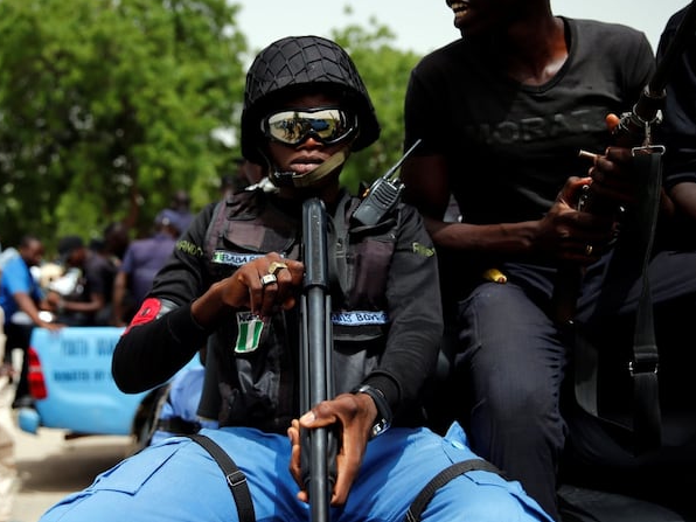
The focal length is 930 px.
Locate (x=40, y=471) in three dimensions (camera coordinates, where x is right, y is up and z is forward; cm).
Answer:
(-284, -194, 848)

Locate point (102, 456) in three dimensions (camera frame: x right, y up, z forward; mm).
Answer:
(-2445, -1941, 9166)

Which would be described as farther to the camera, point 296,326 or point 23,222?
point 23,222

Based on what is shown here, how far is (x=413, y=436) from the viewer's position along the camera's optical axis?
92.0 inches

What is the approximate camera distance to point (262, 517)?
2192 millimetres

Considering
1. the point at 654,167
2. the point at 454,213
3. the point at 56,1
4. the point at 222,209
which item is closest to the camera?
the point at 654,167

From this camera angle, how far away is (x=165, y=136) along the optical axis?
90.4 ft

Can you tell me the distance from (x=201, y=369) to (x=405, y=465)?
6.47 feet

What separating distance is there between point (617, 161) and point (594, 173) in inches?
3.0

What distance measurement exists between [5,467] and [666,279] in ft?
18.3

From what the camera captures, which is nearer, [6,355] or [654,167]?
[654,167]

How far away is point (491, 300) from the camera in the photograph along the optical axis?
2545 millimetres

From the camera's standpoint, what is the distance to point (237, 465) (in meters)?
2.22

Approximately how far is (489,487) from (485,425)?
1.16 ft

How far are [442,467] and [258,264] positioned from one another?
2.08 ft

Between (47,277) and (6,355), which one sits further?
(47,277)

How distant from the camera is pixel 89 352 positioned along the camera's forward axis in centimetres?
726

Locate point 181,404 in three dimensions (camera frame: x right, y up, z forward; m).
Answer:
(-0.71, -0.61, 3.92)

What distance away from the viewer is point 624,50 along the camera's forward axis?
2672 mm

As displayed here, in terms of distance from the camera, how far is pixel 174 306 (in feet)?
8.02

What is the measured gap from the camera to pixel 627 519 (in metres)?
2.34

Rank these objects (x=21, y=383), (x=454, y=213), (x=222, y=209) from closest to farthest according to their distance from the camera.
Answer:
(x=222, y=209)
(x=454, y=213)
(x=21, y=383)

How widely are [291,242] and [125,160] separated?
2901 cm
